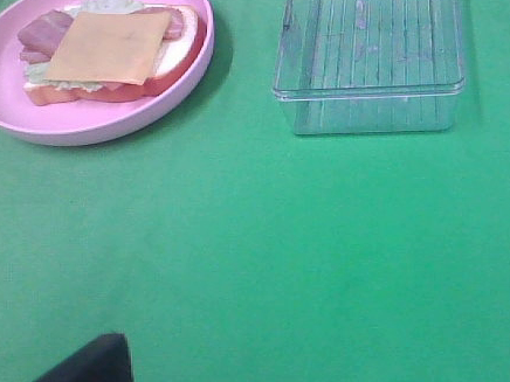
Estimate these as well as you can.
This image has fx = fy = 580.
**Point to any tray.**
(369, 96)

